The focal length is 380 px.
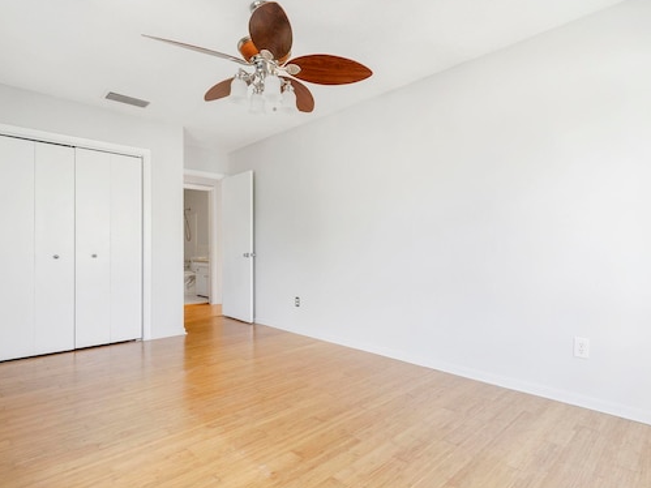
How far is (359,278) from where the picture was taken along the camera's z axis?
374 cm

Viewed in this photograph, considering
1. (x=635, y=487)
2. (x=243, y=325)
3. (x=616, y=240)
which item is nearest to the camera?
(x=635, y=487)

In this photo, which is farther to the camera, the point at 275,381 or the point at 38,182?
the point at 38,182

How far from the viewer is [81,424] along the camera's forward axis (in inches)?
89.0

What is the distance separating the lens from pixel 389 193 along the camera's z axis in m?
3.45

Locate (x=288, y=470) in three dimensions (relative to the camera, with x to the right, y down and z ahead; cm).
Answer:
(-16, 104, 174)

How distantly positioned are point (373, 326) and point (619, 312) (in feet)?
6.48

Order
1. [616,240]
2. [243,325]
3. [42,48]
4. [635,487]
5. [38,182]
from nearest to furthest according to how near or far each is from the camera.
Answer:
[635,487]
[616,240]
[42,48]
[38,182]
[243,325]

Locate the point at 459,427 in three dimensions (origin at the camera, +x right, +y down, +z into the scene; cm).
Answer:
(77, 104, 209)

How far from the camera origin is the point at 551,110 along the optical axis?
2431mm

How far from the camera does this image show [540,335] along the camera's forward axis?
8.12ft

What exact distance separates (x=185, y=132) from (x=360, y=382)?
12.0ft

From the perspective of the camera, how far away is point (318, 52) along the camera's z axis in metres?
2.74

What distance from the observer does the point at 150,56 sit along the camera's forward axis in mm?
2880

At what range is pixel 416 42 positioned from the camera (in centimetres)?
260

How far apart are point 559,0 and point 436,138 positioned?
1182mm

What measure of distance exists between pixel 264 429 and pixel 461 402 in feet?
4.15

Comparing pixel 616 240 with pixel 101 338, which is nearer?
pixel 616 240

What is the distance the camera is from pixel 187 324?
5.08 metres

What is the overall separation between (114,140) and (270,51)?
9.36ft

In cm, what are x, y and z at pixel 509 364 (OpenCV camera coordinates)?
(133, 87, 262)

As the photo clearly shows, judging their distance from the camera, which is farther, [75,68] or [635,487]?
[75,68]

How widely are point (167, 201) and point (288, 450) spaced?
3.27 m
